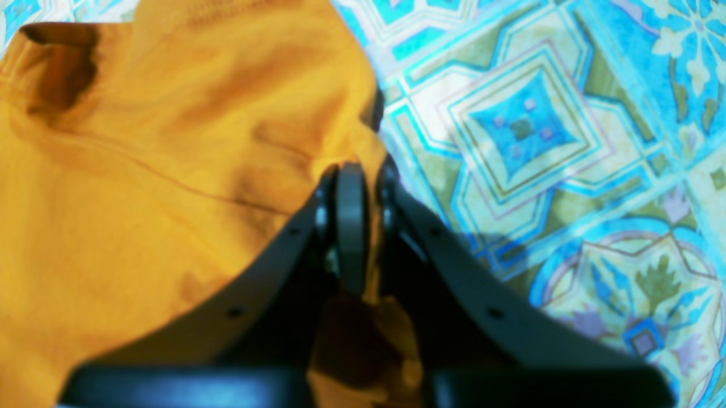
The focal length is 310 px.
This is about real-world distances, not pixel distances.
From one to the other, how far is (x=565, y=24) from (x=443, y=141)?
0.224 feet

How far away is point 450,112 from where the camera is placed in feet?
0.403

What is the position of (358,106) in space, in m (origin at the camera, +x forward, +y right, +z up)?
(0.115, -0.001, 0.036)

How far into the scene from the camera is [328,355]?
10.7cm

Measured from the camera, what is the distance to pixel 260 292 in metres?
0.065

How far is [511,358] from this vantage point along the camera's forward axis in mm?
48

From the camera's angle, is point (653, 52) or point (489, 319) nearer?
point (489, 319)

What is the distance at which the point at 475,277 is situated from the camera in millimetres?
69

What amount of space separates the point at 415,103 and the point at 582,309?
0.101 m

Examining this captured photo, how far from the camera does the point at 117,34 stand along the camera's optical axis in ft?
0.408

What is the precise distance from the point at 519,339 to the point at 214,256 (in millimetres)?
102

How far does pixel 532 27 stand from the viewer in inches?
4.87

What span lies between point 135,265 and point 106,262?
13 mm

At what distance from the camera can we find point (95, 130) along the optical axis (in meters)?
0.122

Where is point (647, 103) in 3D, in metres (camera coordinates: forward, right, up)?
(0.120, 0.112, 0.039)

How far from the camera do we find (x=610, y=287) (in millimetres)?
117

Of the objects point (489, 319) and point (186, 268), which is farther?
point (186, 268)

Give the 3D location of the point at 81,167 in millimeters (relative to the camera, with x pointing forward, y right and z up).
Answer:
(120, -110, 15)

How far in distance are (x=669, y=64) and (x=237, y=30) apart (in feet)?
0.558
